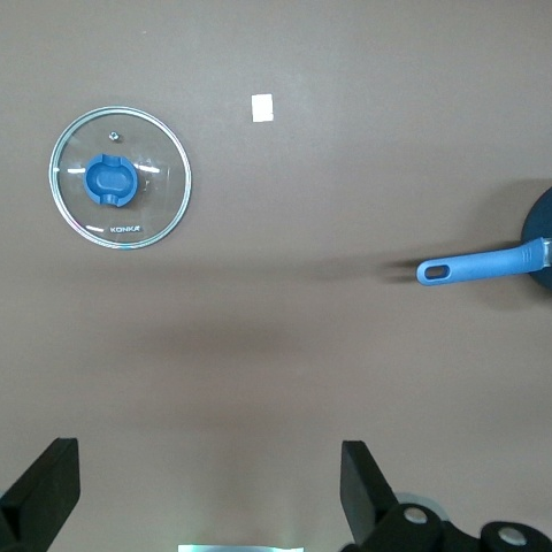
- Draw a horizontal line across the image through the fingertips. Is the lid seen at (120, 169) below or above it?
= above
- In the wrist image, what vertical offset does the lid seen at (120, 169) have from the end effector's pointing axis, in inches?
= up 6.2
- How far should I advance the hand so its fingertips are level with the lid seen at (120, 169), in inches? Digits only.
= 14.1
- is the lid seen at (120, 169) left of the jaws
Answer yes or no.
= yes
